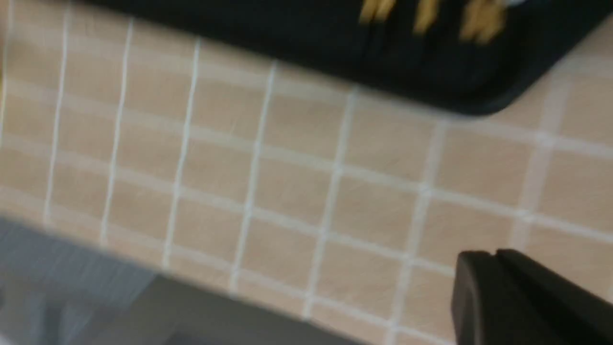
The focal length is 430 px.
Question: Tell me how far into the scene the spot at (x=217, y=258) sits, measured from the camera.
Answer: 275 millimetres or so.

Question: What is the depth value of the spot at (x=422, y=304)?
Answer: I'd say 242 millimetres.

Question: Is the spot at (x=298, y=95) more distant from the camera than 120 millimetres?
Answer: Yes.

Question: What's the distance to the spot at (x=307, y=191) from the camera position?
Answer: Looks like 253 millimetres.

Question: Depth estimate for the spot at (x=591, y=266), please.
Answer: Estimated at 215 millimetres.

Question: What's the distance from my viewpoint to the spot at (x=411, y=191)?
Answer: Depth: 236 millimetres.

